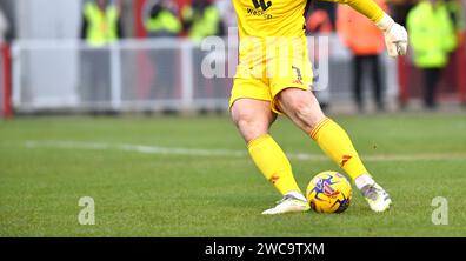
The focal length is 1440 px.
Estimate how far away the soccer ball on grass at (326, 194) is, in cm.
912.5
